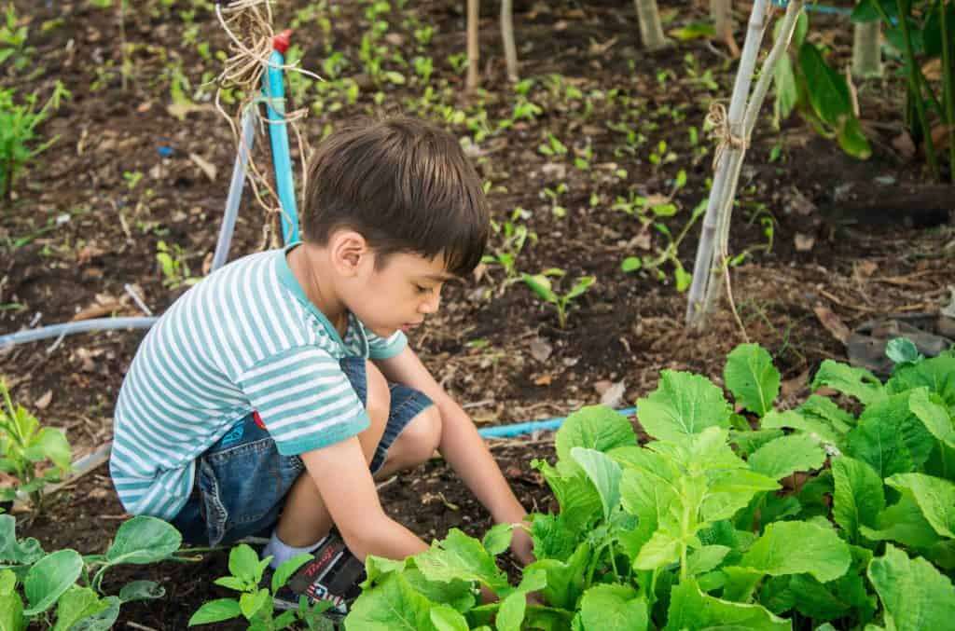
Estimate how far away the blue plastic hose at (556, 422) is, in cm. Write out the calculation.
Edge pixels: (481, 434), (634, 413)
Real span ~ 36.6 cm
Span in pixels = sqrt((634 - 481)**2 + (434 - 413)**2) = 154 px
Focal length ~ 990 px
Depth = focal length * real span / span in pixels = 990 * 36.6 / 154 = 235.3 cm
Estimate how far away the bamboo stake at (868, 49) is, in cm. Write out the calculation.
Edge pixels: (864, 22), (867, 78)
Real span ~ 18.9 cm
Span in pixels = sqrt((867 - 864)**2 + (78 - 22)**2) = 56 px
Depth = focal length * real span / span in pixels = 990 * 18.9 / 56 = 334.1 cm
